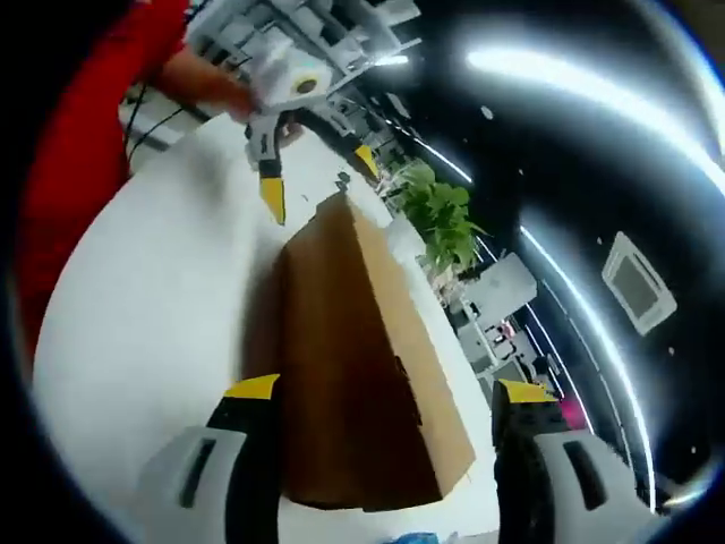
1. What's the range from the camera to point (397, 416)?
98 mm
2. Report the depth value at point (534, 237).
3394 mm
3. Given the spot located at (448, 221) and the spot located at (363, 375), return the one closer to the camera.
The spot located at (363, 375)
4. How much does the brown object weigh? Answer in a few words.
Can't tell from the photo.
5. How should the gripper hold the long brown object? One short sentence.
Grip it gently on opposite sides so it isn't crushed.
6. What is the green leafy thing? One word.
Plant
